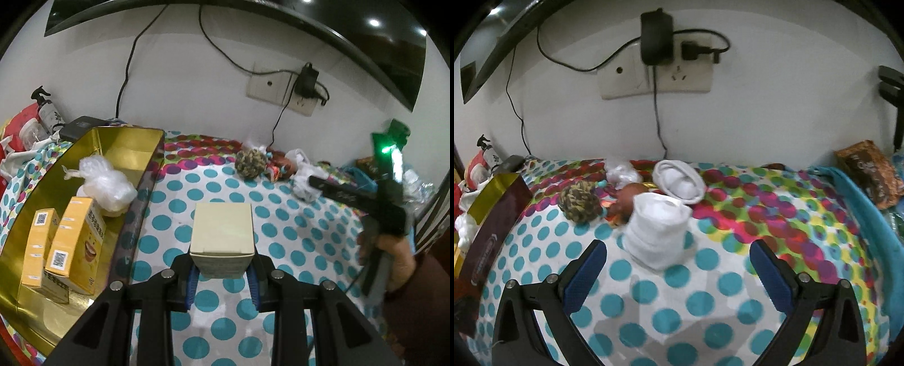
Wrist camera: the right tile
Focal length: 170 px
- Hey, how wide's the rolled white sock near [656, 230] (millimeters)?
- Approximately 49 mm.
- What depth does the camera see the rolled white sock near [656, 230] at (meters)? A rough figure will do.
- It's roughly 0.12 m from the lens.
